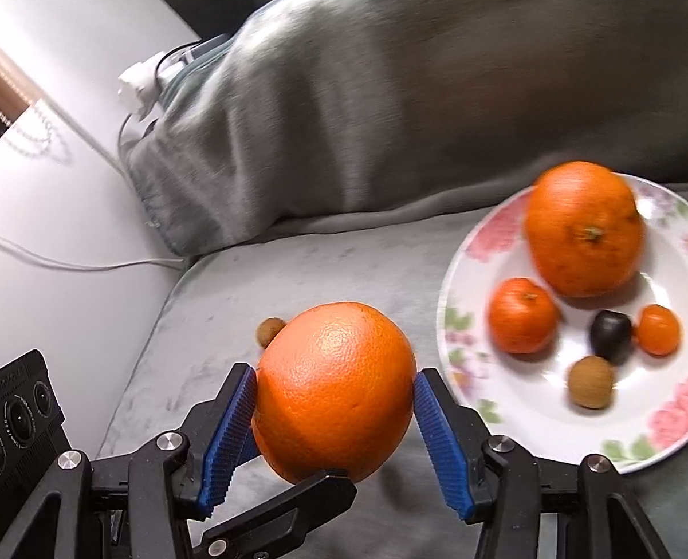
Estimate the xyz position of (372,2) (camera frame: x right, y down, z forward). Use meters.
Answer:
(0.018, -0.164, 0.161)

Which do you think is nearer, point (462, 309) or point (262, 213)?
point (462, 309)

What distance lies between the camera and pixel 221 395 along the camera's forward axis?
9.5 cm

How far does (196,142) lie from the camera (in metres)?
0.30

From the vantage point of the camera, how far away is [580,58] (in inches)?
5.52

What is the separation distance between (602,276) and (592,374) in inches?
1.90

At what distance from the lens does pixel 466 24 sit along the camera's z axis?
0.507 ft

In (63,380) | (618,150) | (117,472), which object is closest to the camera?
(117,472)

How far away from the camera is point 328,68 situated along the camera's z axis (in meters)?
0.22

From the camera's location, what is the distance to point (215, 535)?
8.5 centimetres

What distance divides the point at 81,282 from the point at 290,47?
1.401 feet

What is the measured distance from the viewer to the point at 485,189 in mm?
260

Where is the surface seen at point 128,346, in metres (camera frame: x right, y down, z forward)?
(-0.327, 0.101, 0.459)

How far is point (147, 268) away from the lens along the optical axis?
0.49 metres

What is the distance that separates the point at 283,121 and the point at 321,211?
124 mm

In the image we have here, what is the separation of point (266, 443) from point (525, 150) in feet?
0.79

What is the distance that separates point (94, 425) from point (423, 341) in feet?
1.60

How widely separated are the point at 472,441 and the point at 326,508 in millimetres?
56

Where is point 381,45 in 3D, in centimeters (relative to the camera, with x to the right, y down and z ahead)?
(2.4, -14.2, 18.0)

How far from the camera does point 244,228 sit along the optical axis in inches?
16.02

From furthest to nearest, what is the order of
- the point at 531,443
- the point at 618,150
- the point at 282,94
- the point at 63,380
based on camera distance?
the point at 63,380 → the point at 282,94 → the point at 618,150 → the point at 531,443

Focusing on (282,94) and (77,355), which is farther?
(77,355)

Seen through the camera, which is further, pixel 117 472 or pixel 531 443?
pixel 531 443
